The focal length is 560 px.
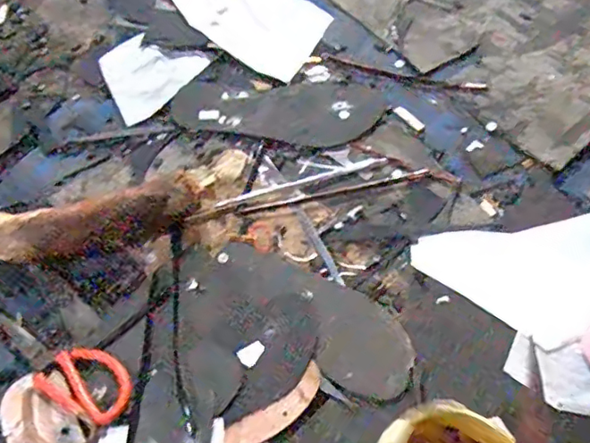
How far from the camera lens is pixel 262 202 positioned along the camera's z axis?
0.634 meters

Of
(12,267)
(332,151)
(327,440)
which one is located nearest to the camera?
(327,440)

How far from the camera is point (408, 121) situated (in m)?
0.673

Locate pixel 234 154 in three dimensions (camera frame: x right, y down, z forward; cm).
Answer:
(-7.1, -8.0, 65.7)

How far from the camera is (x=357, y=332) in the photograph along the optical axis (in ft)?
1.822

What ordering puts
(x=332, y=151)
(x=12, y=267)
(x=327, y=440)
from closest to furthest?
(x=327, y=440) → (x=12, y=267) → (x=332, y=151)

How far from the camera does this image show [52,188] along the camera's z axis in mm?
649

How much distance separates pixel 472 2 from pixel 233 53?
0.330 m

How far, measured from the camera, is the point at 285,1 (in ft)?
2.498

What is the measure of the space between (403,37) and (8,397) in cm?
61.5

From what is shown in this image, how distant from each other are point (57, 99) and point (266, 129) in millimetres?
276

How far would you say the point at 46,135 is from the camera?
682mm

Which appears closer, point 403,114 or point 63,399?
point 63,399

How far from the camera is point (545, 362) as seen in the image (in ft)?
1.701

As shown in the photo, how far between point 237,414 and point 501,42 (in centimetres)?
55.7

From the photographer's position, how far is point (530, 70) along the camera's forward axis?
27.15 inches

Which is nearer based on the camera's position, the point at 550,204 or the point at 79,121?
the point at 550,204

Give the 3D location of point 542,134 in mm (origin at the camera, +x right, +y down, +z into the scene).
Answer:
(289, -102, 648)

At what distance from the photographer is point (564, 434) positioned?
48.8cm

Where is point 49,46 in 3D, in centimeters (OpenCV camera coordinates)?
(-32.8, -23.4, 74.2)

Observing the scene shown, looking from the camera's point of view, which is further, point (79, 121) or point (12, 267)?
point (79, 121)

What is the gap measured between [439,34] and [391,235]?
0.295 m

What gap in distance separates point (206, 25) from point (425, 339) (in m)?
0.489
